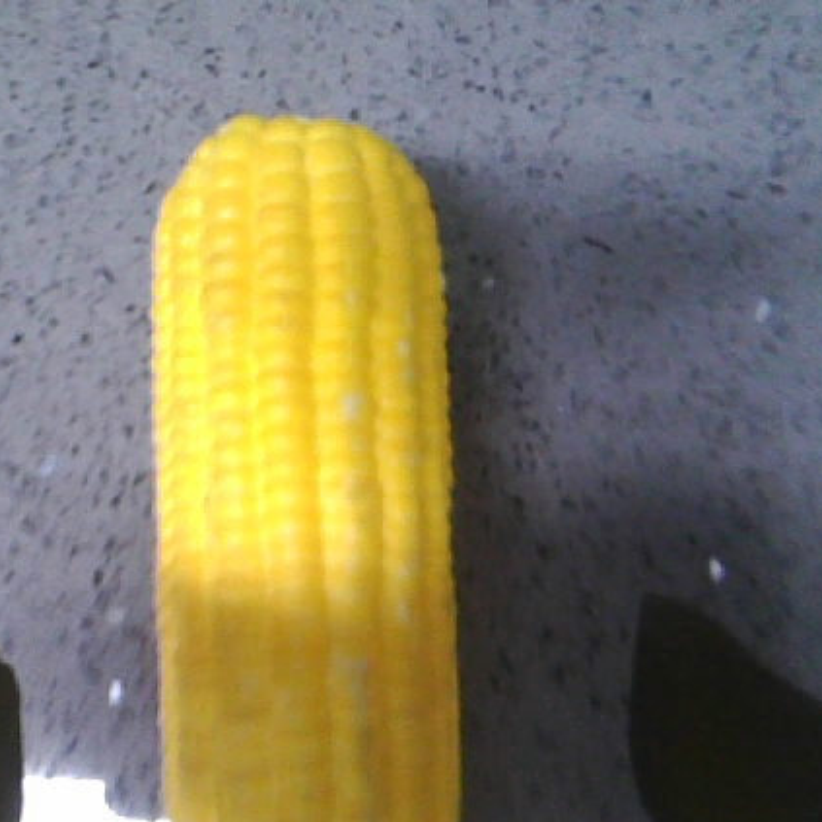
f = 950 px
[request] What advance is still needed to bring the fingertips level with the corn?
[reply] ~2.3 cm
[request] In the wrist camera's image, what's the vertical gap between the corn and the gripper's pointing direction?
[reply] up: 0.4 cm
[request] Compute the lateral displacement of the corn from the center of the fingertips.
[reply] left: 0.4 cm
